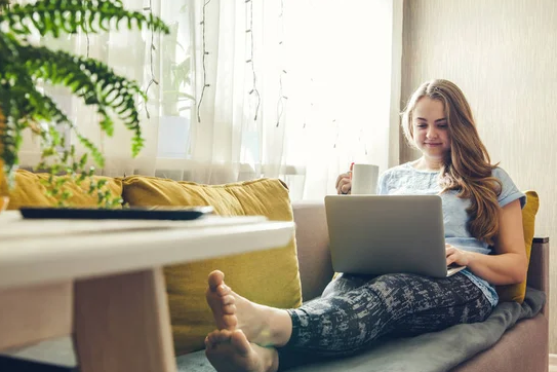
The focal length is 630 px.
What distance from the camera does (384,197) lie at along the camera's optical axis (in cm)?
148

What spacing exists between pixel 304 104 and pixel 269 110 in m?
0.28

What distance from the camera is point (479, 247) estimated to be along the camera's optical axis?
1.83 m

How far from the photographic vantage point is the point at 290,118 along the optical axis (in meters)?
2.37

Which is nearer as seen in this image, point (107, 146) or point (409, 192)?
point (107, 146)

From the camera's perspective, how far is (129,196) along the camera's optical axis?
4.40ft

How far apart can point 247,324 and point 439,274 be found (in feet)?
2.17

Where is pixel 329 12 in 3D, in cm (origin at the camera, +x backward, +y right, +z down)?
(-261, 21, -72)

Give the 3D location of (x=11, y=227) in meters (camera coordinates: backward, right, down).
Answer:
(-0.52, -0.22, 0.03)

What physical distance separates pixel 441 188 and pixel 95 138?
104 cm

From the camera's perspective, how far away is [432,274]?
157 cm

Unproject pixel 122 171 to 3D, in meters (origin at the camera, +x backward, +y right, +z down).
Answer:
(-1.58, -0.39, -0.04)

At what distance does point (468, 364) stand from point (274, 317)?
50 centimetres

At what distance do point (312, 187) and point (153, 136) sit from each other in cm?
102

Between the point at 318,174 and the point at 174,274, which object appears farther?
the point at 318,174

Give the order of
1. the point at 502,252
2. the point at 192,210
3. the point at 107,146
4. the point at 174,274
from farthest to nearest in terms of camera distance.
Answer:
the point at 502,252 > the point at 107,146 > the point at 174,274 > the point at 192,210

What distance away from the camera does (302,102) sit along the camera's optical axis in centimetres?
242

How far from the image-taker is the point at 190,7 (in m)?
1.81

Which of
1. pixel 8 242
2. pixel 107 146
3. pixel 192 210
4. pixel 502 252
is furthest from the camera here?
pixel 502 252

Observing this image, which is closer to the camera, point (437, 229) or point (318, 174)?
point (437, 229)

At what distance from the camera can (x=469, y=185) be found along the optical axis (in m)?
1.86

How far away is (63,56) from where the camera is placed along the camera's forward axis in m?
0.65

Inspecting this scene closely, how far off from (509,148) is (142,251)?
2.74 meters
